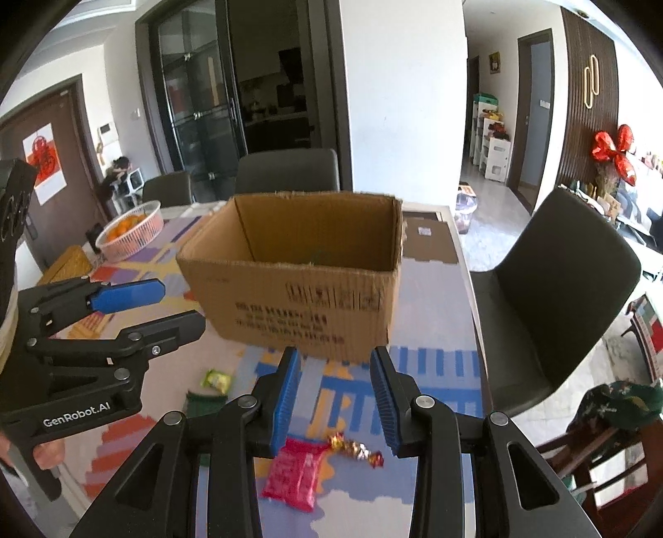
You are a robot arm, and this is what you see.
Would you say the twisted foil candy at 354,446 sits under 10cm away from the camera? no
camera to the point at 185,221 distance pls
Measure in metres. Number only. 0.669
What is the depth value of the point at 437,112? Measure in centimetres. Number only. 97.7
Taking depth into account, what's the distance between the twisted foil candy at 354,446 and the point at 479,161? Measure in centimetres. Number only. 399.0
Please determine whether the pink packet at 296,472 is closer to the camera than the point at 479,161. yes
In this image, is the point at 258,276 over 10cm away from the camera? yes
